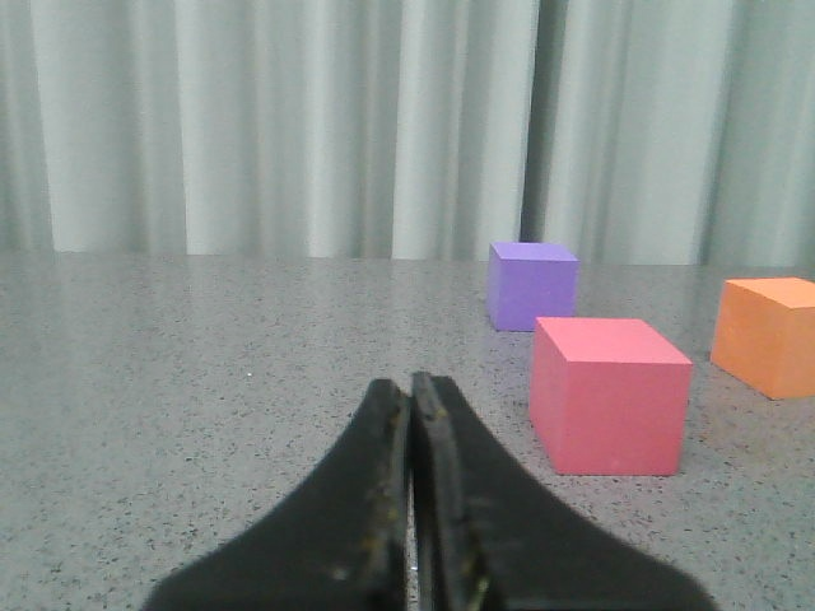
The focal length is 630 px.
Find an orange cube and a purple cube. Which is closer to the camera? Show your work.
Orange cube: pixel (765, 325), depth ≈ 40.0 cm
Purple cube: pixel (532, 274), depth ≈ 48.3 cm
Depths: 40.0 < 48.3
Closer: orange cube
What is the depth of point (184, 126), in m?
0.650
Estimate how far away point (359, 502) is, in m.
0.072
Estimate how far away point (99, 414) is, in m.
0.348
